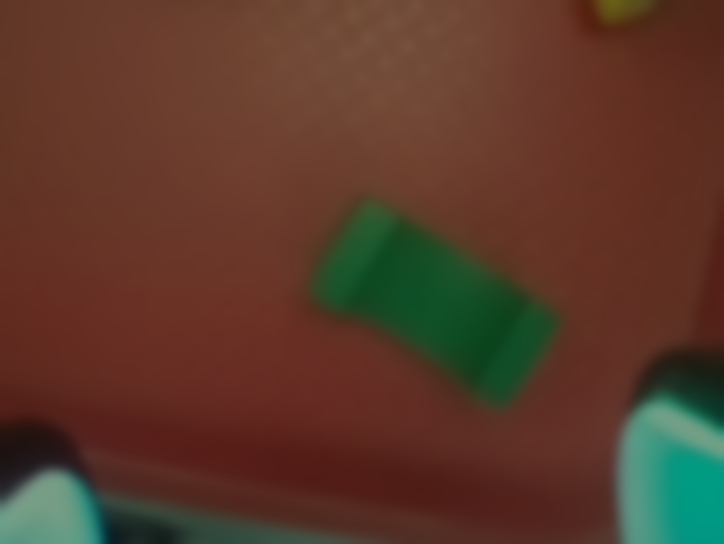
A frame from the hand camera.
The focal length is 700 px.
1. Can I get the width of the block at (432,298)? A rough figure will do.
About 3 cm.
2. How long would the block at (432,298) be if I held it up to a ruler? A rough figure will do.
About 6 cm.
